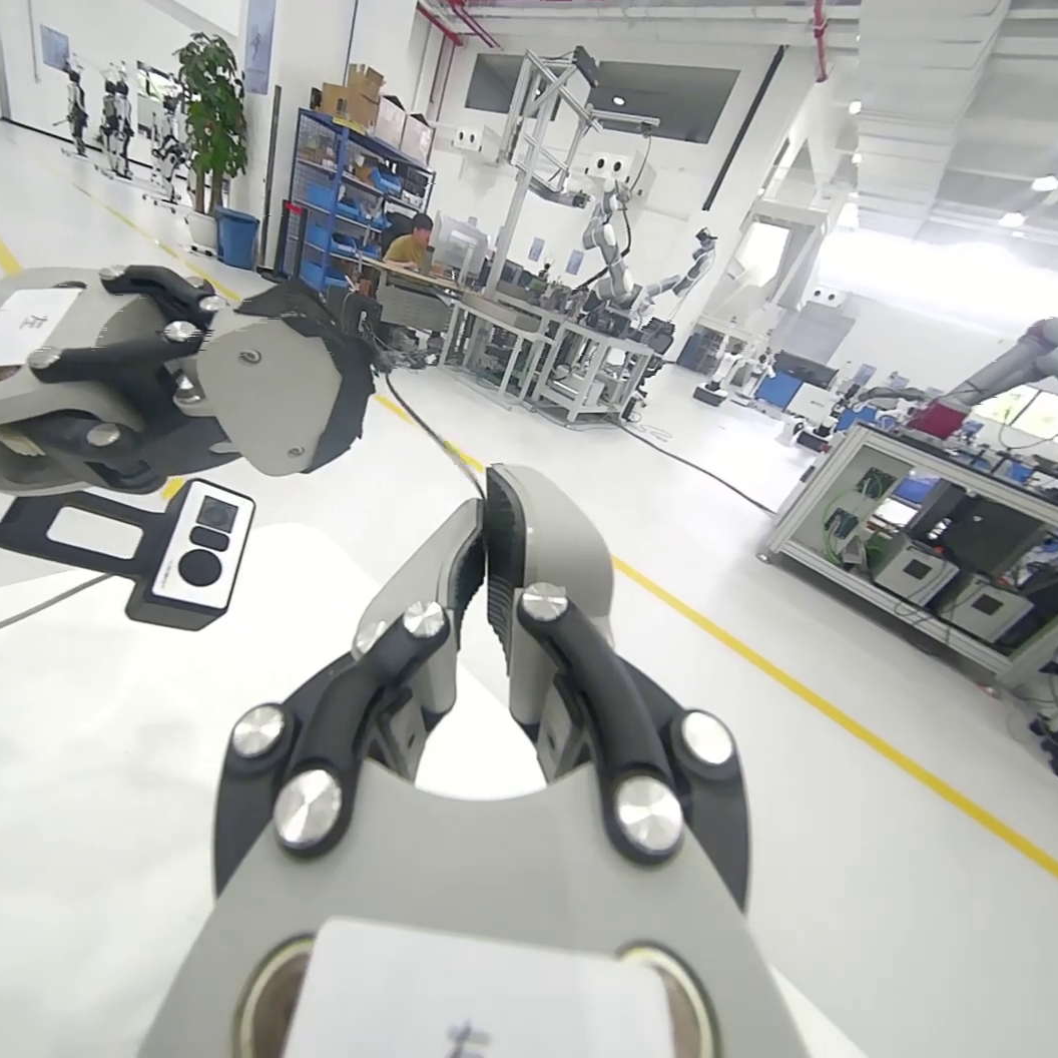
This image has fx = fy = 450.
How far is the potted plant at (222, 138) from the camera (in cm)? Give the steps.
Physical size: about 55.0 cm
Opposite edges: (188, 141), (246, 136)
Size in pixels = sqrt((246 - 188)^2 + (141 - 136)^2) = 58 px
Depth = focal length * physical size / size in pixels = 450 * 55.0 / 58 = 426.7 cm
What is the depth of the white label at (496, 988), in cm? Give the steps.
Physical size: about 3.5 cm
Opposite edges: (303, 988), (662, 988)
Size in pixels = 662 - 303 = 359 px
Depth = focal length * physical size / size in pixels = 450 * 3.5 / 359 = 4.4 cm
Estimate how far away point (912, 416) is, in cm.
255.9
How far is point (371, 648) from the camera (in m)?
0.08
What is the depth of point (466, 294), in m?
3.88
